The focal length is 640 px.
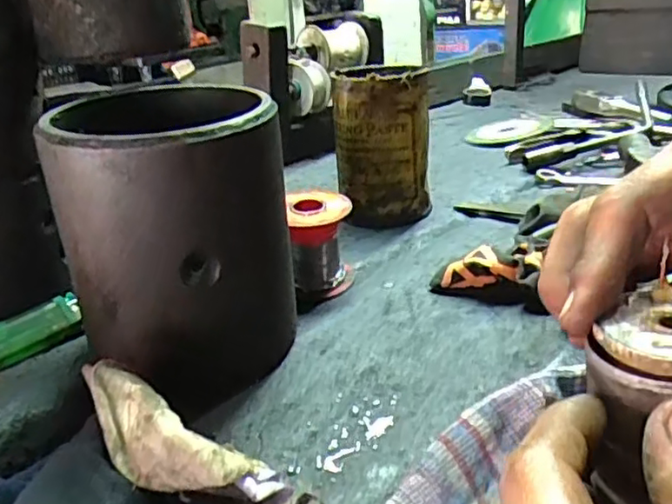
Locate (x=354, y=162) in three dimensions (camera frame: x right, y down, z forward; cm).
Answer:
(1.4, -6.8, 48.3)

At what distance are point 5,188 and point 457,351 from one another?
0.861ft

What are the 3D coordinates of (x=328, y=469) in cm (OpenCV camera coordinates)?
(-0.3, 9.4, 27.8)

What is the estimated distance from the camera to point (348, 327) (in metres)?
0.37

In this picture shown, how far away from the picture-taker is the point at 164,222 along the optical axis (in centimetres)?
27.4

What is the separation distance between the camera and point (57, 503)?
0.23 m

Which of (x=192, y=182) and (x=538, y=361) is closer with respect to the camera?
(x=192, y=182)

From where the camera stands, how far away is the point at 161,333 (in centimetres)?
30.0

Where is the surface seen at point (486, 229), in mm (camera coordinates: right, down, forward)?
(115, -17, 484)

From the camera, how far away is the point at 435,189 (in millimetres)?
572

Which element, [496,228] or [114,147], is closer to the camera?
[114,147]

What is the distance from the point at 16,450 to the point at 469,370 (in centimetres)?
22.5

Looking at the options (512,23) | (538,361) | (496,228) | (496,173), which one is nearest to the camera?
(538,361)

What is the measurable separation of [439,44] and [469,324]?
195.4cm

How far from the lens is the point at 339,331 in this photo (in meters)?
0.37

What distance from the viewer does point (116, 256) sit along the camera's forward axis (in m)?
0.28

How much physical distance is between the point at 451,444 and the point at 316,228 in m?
0.17

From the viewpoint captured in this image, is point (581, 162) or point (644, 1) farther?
point (644, 1)

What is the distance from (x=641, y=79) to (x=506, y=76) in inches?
12.27

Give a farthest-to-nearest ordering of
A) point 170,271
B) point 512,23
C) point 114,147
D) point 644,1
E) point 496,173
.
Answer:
1. point 512,23
2. point 644,1
3. point 496,173
4. point 170,271
5. point 114,147

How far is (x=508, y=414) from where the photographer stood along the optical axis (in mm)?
260

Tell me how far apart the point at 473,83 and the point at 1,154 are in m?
0.75

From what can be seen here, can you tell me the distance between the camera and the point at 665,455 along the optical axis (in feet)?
0.55
